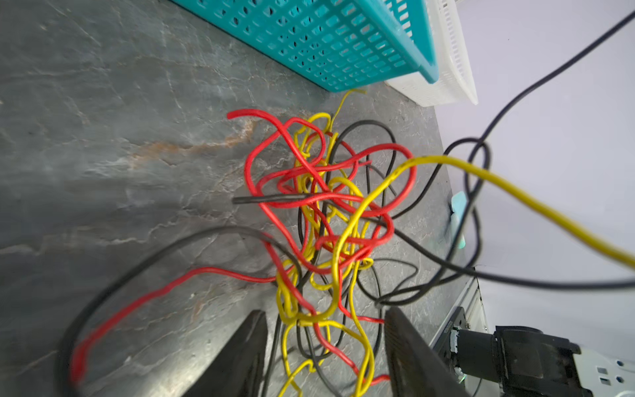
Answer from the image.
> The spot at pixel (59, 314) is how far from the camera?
approx. 92 mm
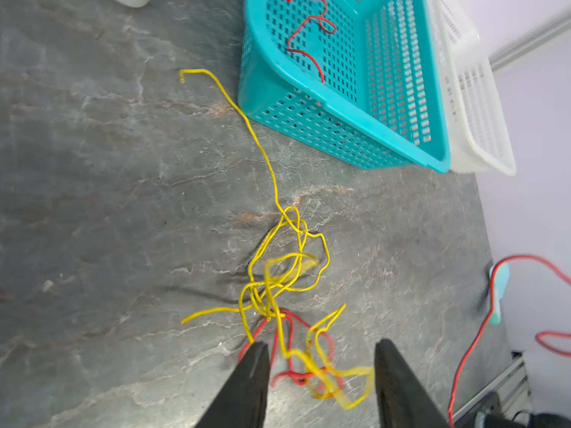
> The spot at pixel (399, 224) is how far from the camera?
approx. 379 mm
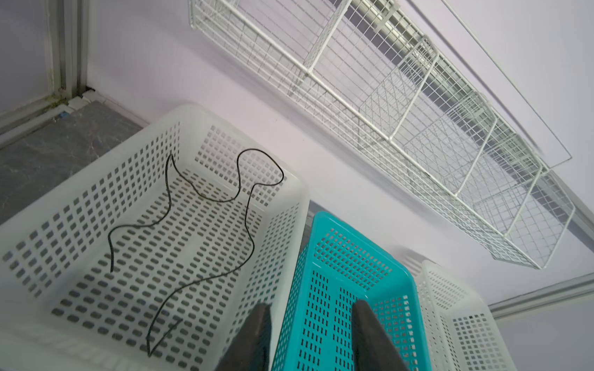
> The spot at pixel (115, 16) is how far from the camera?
approx. 379 mm
